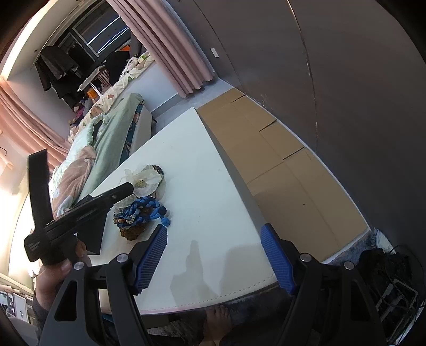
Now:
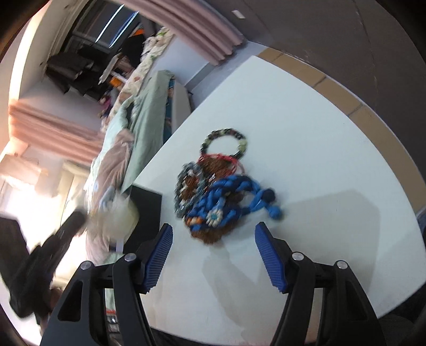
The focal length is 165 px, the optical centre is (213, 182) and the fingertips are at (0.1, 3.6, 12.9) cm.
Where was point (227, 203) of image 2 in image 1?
[141, 213]
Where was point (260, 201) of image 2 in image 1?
[157, 213]
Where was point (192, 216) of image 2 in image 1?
[119, 217]
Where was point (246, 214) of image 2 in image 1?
[149, 220]
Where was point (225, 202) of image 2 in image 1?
[139, 212]
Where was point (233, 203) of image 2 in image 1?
[144, 214]
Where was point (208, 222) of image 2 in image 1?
[126, 222]
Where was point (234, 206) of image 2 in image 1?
[142, 214]
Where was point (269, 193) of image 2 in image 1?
[162, 209]
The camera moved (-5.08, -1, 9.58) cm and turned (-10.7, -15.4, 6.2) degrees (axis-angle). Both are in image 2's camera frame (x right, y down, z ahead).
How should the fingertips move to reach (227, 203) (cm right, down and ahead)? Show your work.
In image 1: (141, 213)
Lens distortion: too large to triangulate
Depth ≈ 13.7 cm
Right of the camera = (x − centre x) × depth ÷ focal length = (227 − 213) × 13.7 ÷ 165 = 1.2 cm
Down from the camera = (y − centre y) × depth ÷ focal length = (203 − 182) × 13.7 ÷ 165 = 1.7 cm
Offset = (right, down, depth) − fingertips = (1.2, 1.7, 13.7) − (0.1, 3.6, 12.9) = (1.1, -1.9, 0.8) cm
Would closing now pinch that exact spot? maybe
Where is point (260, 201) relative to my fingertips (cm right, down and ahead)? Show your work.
In image 1: (157, 213)
Lens distortion: too large to triangulate
Depth ≈ 12.4 cm
Right of the camera ≈ 3.7 cm
Down from the camera ≈ 1.5 cm
Offset = (right, down, depth) − fingertips = (3.7, 1.5, 12.4) − (0.1, 3.6, 12.9) = (3.6, -2.1, -0.5) cm
Would closing now pinch that exact spot? no
